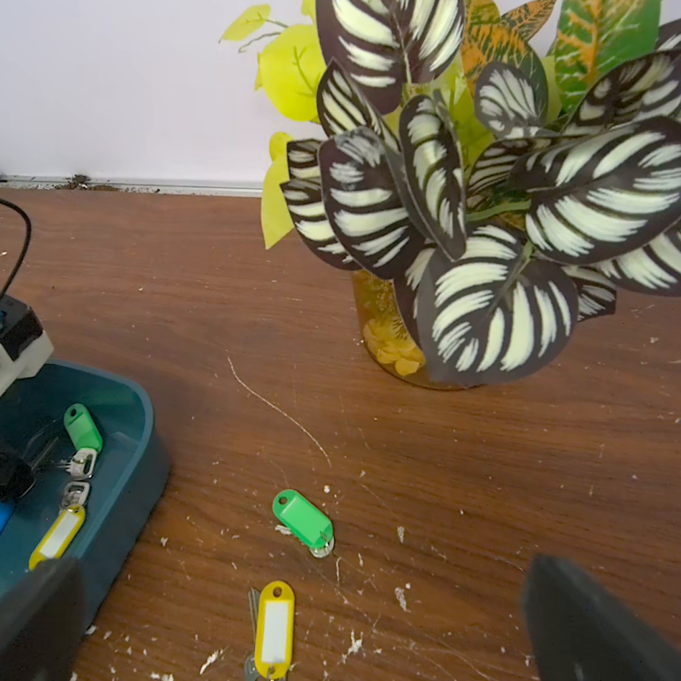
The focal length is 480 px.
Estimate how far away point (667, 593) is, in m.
0.275
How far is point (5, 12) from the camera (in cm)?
58.9
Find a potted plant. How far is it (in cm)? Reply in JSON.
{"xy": [509, 182], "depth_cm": 18.3}
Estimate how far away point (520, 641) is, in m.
0.273
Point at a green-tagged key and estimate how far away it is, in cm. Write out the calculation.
Location: (298, 514)
Opposite edges: (278, 494), (332, 547)
Apparent size = √((332 - 278)² + (547 - 494)²) = 76 px
Real size ≈ 5.3 cm
Depth = focal length · real size / apparent size = 480 · 5.3 / 76 = 33.5 cm
